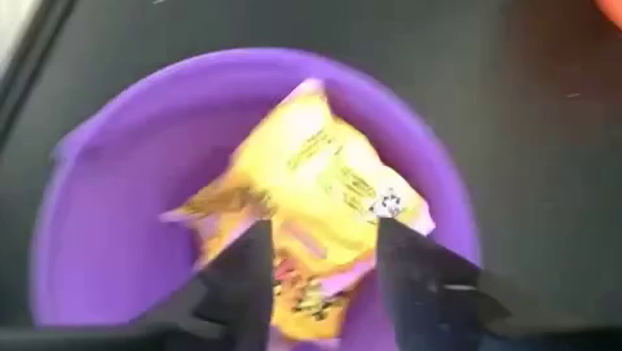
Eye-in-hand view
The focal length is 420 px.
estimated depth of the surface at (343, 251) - 16.1 cm
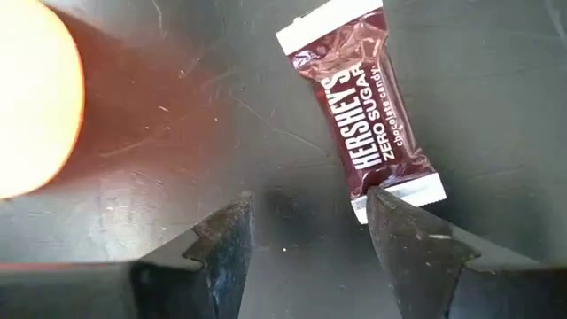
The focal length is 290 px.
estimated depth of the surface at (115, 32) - 13.8 cm
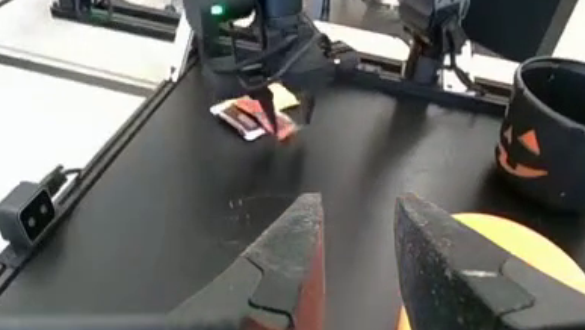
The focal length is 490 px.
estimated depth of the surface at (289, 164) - 61.3 cm
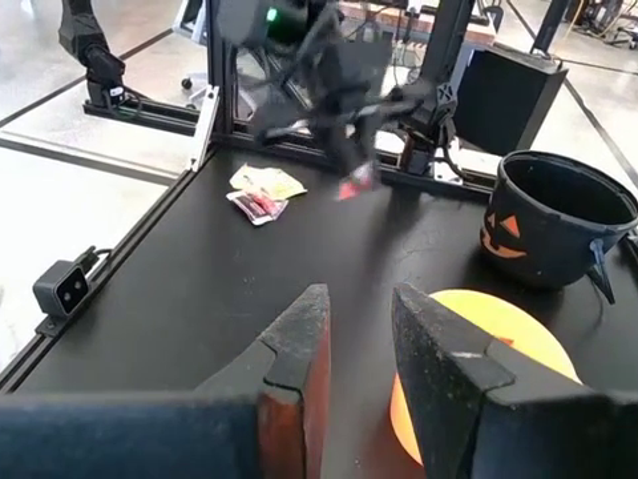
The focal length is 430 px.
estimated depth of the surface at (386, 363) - 47.4 cm
